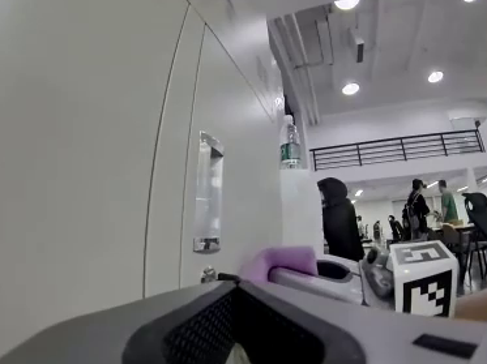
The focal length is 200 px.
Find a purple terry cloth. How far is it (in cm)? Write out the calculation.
Location: (300, 260)
Endpoints: (242, 268), (315, 259)
Size in pixels = sqrt((315 - 242)^2 + (268 - 259)^2) = 74 px
Actual size ≈ 8.3 cm
Depth = focal length * actual size / size in pixels = 200 * 8.3 / 74 = 22.4 cm
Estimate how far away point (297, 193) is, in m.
0.442
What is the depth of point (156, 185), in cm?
12.6
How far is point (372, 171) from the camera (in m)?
4.361
